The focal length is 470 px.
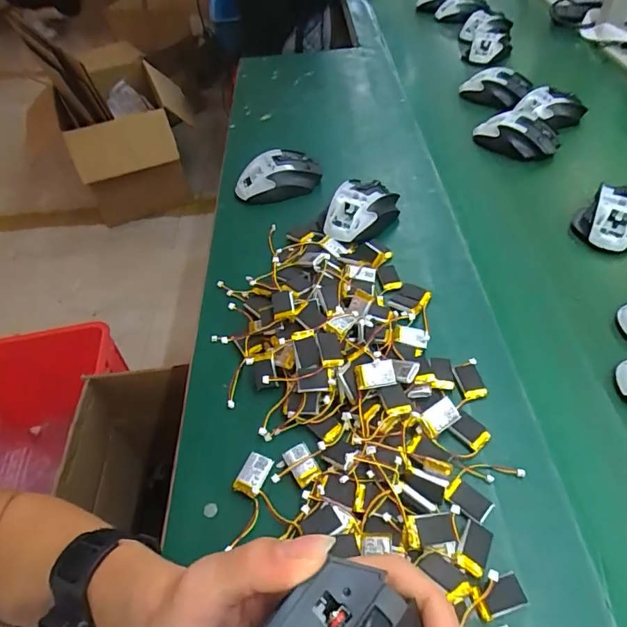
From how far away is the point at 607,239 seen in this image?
0.534 meters

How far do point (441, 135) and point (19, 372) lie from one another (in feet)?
3.532

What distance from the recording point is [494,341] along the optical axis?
45.0cm

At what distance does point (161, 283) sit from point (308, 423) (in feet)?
4.846

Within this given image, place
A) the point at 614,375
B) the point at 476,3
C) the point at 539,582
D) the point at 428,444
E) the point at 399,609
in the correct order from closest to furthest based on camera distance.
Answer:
the point at 399,609 → the point at 539,582 → the point at 428,444 → the point at 614,375 → the point at 476,3

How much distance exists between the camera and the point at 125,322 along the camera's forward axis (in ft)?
5.241

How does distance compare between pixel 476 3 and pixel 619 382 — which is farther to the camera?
pixel 476 3

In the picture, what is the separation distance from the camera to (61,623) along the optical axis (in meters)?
0.263

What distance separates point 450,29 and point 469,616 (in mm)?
1141

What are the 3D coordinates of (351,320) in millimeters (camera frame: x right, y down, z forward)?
(36, 7, 441)

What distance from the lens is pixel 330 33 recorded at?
1315 mm

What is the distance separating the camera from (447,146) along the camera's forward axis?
0.748 metres

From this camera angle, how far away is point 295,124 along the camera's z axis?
0.840 m

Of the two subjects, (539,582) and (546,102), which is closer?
(539,582)

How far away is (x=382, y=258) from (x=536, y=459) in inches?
10.14

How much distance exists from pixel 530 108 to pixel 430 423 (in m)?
0.565

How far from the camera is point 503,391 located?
0.420 m

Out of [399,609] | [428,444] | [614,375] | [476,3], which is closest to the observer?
[399,609]

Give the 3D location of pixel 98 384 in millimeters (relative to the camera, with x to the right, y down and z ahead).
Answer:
(-389, 129, 847)

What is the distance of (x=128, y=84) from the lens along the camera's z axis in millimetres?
2079

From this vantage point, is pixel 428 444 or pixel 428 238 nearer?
pixel 428 444

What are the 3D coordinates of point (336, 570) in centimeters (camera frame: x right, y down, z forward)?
(0.9, 10.0, 18.2)

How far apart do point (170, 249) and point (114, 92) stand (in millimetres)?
905
